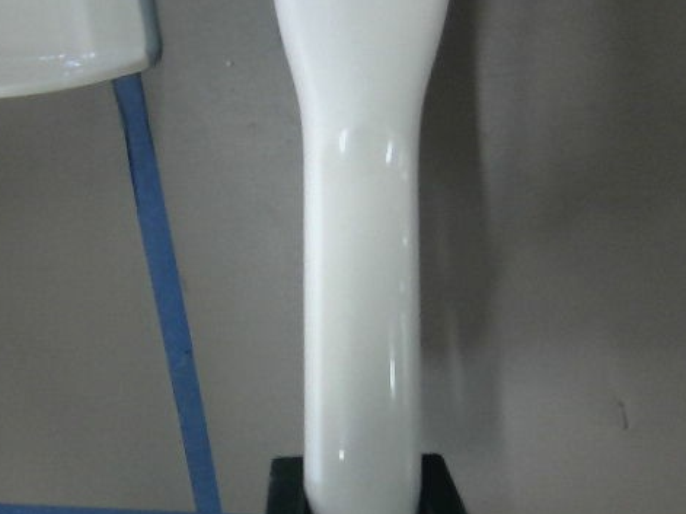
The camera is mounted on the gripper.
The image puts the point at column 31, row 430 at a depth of two hundred forty-three millimetres.
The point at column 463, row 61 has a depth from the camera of one hundred eighty-one millimetres.
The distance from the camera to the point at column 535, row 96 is one hundred eighty millimetres.
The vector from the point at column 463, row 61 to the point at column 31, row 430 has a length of one hundred ninety-seven millimetres.
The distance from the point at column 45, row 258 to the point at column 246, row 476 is one hundred one millimetres.
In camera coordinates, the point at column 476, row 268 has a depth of one hundred ninety-seven millimetres.
